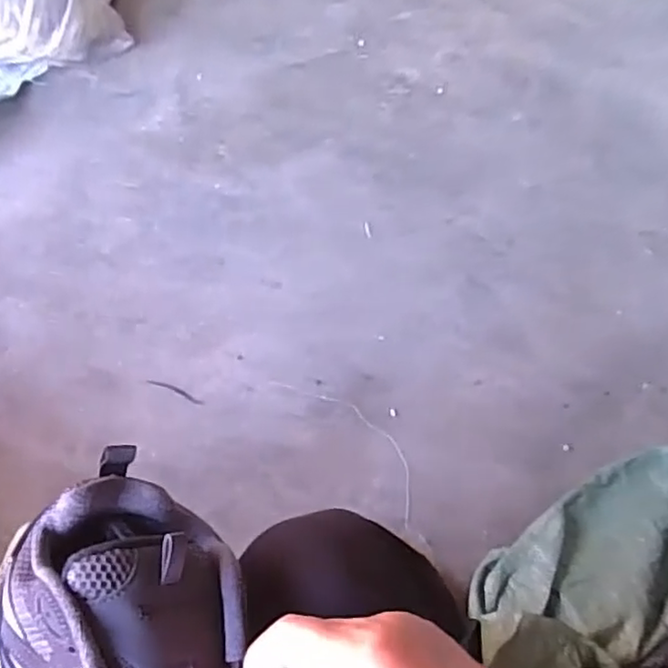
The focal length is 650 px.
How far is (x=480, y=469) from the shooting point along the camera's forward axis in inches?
33.28

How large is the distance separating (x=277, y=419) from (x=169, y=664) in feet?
1.935

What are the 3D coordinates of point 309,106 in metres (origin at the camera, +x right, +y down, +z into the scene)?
(-0.053, -0.349, 1.142)

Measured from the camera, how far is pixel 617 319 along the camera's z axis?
3.218 ft

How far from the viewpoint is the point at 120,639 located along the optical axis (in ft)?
0.806

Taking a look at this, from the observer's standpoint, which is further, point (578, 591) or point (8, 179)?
point (8, 179)

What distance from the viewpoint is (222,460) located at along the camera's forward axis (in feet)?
2.633

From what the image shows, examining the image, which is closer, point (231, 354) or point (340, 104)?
point (231, 354)

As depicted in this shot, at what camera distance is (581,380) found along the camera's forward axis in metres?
0.917

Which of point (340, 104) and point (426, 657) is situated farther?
point (340, 104)

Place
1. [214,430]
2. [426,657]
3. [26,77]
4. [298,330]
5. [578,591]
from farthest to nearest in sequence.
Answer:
[26,77] → [298,330] → [214,430] → [578,591] → [426,657]

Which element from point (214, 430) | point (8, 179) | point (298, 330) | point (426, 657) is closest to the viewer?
point (426, 657)

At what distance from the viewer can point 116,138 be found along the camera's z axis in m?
1.078

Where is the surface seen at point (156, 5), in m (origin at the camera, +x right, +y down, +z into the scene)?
(-0.331, -0.569, 1.262)

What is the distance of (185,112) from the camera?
1122mm

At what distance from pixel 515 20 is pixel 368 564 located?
115.3 centimetres

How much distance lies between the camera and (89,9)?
1.129 meters

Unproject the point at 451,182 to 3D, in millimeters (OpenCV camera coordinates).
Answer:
(165, -213, 1095)

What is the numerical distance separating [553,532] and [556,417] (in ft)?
0.542

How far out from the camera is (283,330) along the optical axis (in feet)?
3.004

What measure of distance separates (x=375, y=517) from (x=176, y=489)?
9.70 inches

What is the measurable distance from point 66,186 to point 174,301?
275 mm

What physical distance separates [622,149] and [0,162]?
3.153ft
